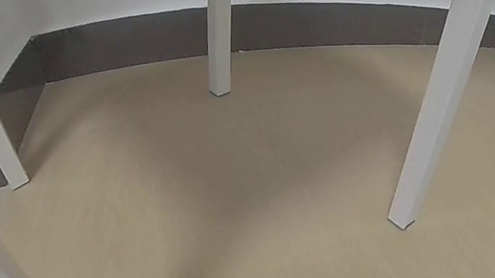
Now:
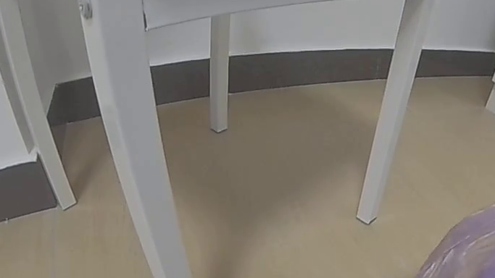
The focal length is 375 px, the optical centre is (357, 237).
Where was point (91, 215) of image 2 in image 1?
[43, 197]
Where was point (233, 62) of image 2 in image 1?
[237, 12]
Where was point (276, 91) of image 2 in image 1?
[299, 51]
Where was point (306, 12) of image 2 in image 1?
out of view
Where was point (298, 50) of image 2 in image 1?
[327, 2]
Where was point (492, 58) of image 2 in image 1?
out of view
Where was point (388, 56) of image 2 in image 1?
[437, 17]
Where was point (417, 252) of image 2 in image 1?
[467, 274]
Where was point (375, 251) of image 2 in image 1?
[410, 270]
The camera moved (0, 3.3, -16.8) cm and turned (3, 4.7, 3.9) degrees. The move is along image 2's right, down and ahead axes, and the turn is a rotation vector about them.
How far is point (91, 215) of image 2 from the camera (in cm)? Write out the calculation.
Same point in image 1: (43, 197)
Lens distortion: too large to triangulate
Depth ~ 51.3 cm
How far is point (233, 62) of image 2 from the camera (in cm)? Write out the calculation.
Same point in image 1: (237, 12)
Lens distortion: too large to triangulate
Depth ~ 78.7 cm
